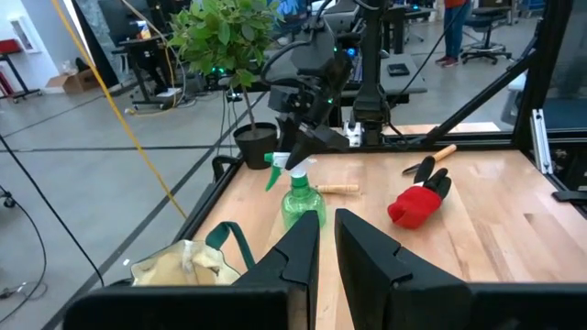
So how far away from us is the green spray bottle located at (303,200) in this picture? 53.1 centimetres
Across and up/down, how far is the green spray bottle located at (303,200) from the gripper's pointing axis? right 0.1 centimetres / down 18.0 centimetres
